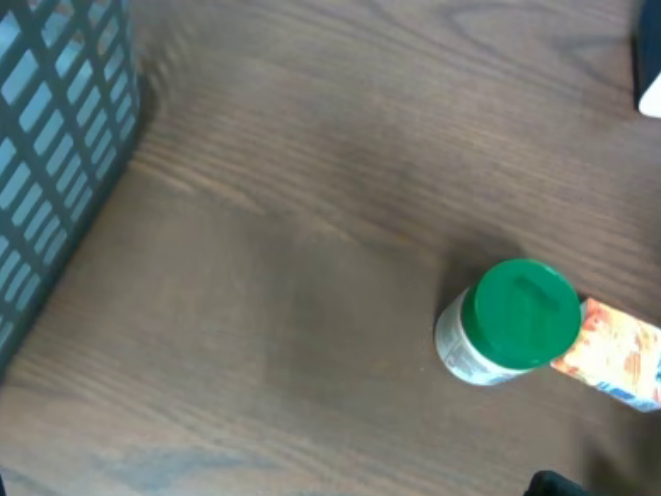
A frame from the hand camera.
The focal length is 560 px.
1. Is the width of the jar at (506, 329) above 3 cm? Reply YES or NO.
YES
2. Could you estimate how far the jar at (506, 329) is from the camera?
Roughly 330 mm from the viewpoint.
